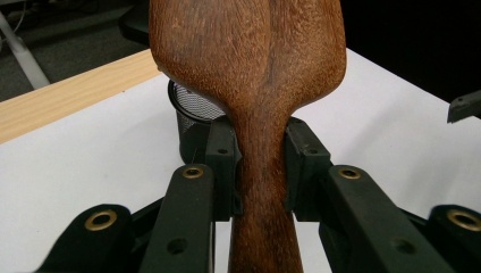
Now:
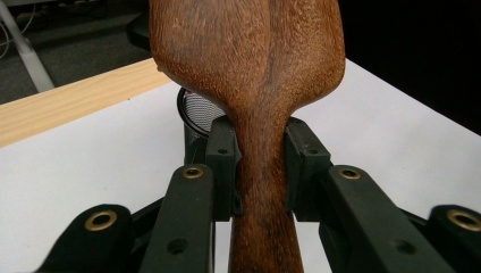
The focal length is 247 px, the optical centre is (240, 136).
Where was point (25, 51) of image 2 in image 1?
[19, 50]
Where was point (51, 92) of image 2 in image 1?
[47, 89]
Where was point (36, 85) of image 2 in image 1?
[32, 84]
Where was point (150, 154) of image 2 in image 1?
[146, 143]
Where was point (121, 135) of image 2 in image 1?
[118, 126]
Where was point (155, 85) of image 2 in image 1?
[149, 77]
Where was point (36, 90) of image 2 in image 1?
[33, 88]
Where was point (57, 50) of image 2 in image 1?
[50, 48]
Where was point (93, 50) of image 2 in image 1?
[87, 46]
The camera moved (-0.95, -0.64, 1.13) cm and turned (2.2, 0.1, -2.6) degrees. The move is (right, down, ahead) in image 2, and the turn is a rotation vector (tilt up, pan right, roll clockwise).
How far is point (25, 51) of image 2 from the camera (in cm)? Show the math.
In image 1: (19, 50)
Lens distortion: small
Corrected for the turn = (19, 50) rotated by (-2.2, -0.1, 2.6) degrees = (25, 51)
Disparity in x = 25 - 25 = 0 px, too small to triangulate
Depth ~ 125.8 cm
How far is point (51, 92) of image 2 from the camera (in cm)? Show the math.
In image 1: (47, 89)
Lens distortion: small
Corrected for the turn = (47, 89) rotated by (-2.2, -0.1, 2.6) degrees = (50, 90)
Disparity in y = 90 - 92 = -2 px, too small to triangulate
Depth ~ 35.3 cm
